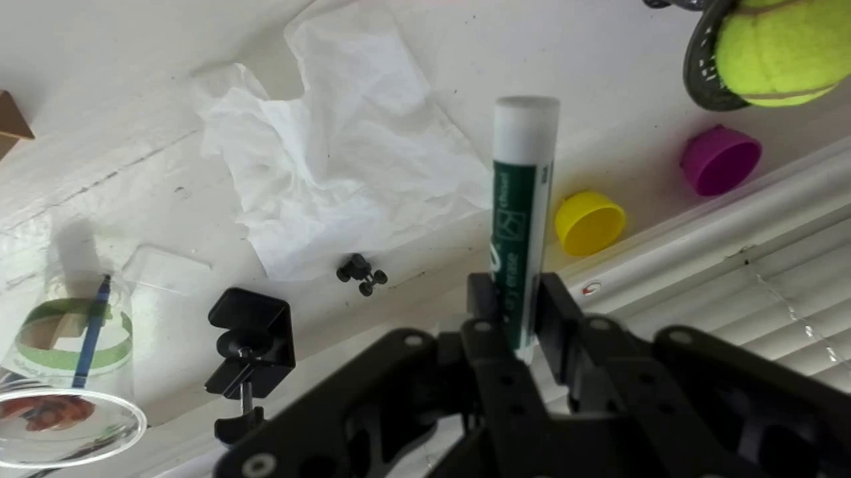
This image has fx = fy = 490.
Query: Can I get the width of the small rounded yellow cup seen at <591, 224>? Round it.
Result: 6 centimeters
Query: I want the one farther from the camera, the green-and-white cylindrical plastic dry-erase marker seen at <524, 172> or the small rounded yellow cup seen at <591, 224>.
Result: The small rounded yellow cup
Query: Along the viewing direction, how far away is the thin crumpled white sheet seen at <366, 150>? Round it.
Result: 34 centimeters
